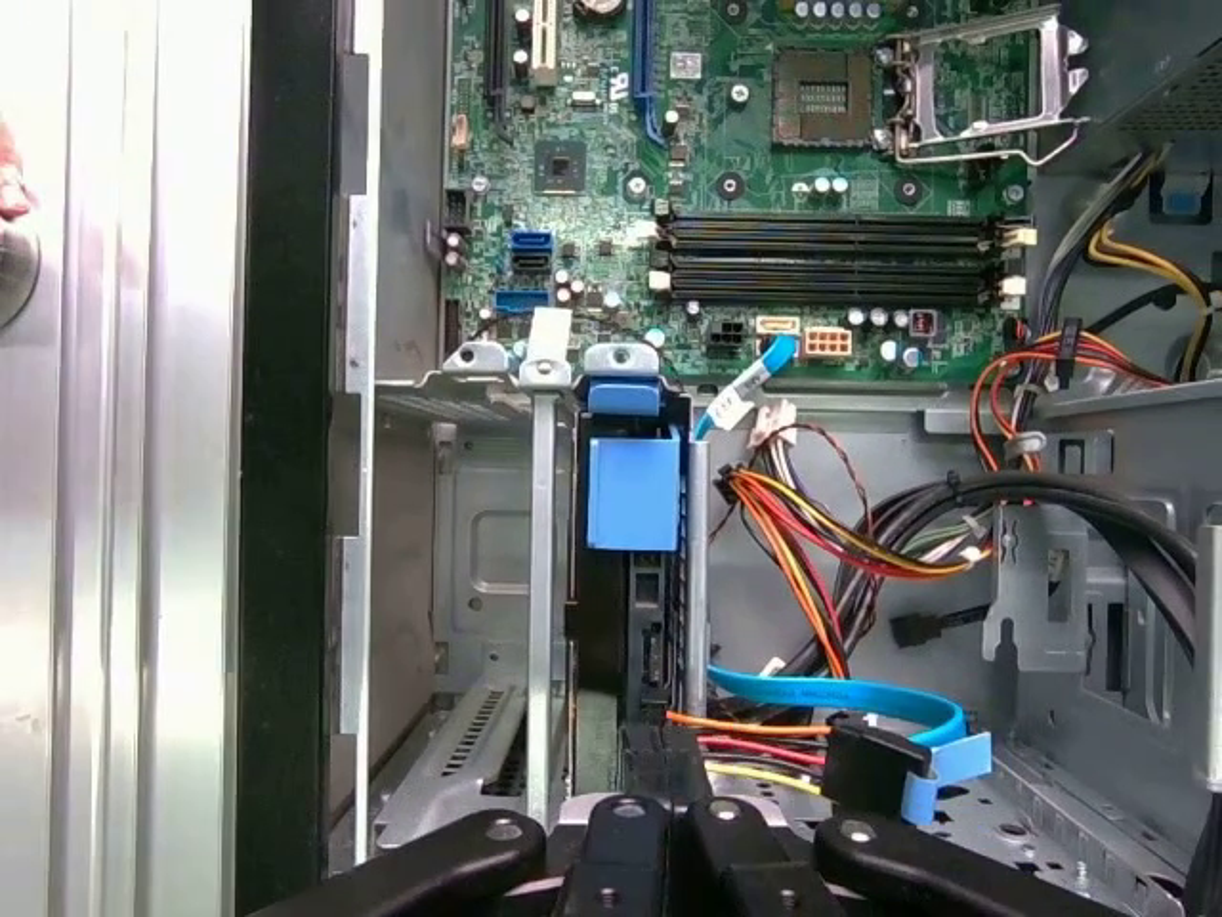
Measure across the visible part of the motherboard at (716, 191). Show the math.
True size ≈ 24.2 cm
Edges: (445, 191), (1026, 191)
Size in the image = 1026 - 445 = 581 px
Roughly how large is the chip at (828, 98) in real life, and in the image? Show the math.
True size ≈ 4.1 cm
Edges: (774, 98), (871, 98)
Size in the image = 871 - 774 = 97 px
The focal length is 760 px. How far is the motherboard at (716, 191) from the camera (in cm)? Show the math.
Distance = focal length · true size / size in the image = 760 · 24.2 / 581 = 31.7 cm
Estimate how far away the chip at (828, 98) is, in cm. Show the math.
Distance = focal length · true size / size in the image = 760 · 4.1 / 97 = 32.1 cm
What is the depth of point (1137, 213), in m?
0.323
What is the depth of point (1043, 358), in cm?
28.2
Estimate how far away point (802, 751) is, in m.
0.179
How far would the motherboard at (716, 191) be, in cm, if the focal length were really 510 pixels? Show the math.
Distance = focal length · true size / size in the image = 510 · 24.2 / 581 = 21.2 cm
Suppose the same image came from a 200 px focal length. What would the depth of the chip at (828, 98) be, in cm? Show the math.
Distance = focal length · true size / size in the image = 200 · 4.1 / 97 = 8.5 cm
